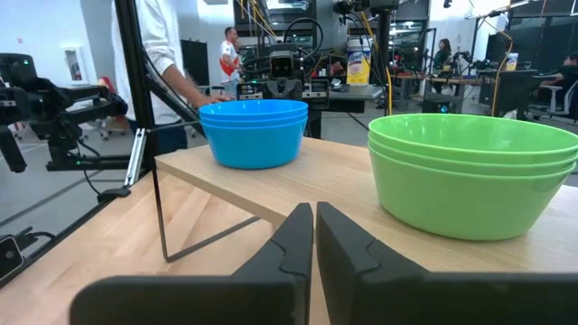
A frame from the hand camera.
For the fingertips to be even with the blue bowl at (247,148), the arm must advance 0.179 m.
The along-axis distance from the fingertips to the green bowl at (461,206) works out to 0.049 m.
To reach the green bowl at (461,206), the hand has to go right.
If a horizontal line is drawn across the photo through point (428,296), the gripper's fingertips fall above it.
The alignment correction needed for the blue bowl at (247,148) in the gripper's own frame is 0.049 m left and 0.031 m down.
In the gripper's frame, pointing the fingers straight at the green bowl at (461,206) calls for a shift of 0.087 m right and 0.024 m down.
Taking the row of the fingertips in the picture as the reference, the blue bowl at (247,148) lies above it.
